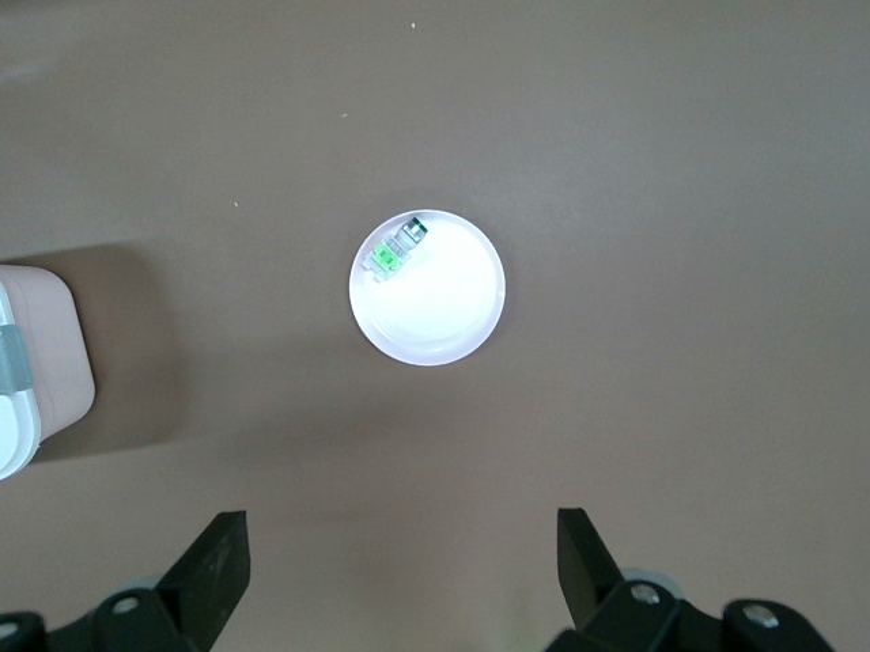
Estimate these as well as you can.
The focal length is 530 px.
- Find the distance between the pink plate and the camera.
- 643 mm.
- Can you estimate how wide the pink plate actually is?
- 185 mm.
